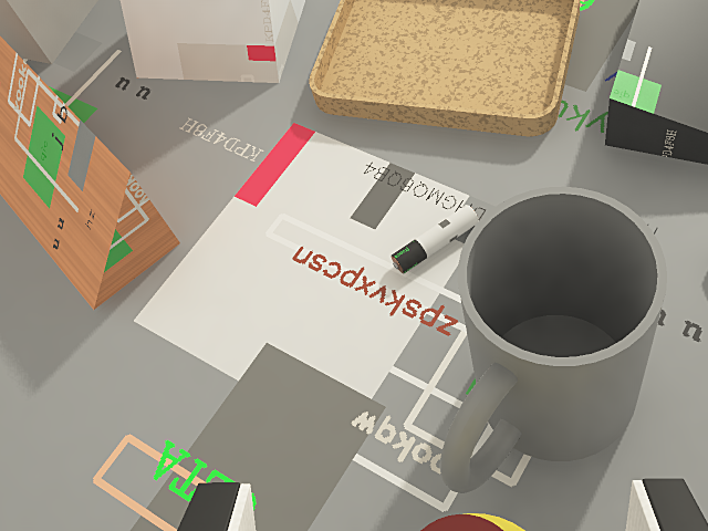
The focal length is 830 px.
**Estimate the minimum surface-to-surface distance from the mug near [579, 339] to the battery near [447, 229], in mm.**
50 millimeters

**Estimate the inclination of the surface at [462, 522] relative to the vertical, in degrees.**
90°

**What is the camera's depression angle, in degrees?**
57°

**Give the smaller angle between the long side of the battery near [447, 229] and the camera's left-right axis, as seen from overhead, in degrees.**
33°

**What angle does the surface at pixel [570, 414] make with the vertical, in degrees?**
0°

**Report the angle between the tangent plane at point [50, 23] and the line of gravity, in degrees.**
0°

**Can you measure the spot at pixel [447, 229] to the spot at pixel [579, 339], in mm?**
79 millimeters

